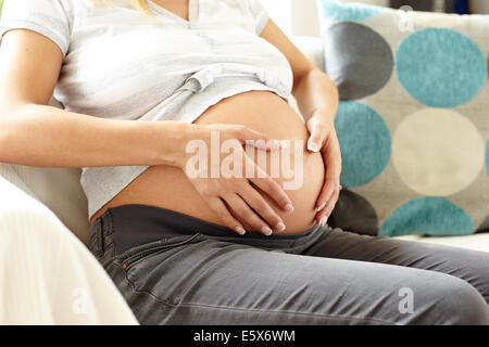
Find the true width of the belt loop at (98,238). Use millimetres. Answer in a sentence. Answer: A grasp on the belt loop at (98,238) requires a jaw opening of about 12 mm.
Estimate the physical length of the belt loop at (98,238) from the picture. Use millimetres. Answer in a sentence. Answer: From one end to the other, the belt loop at (98,238) is roughly 57 mm.
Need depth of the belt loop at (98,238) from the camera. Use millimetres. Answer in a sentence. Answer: The distance from the camera to the belt loop at (98,238) is 1206 mm.
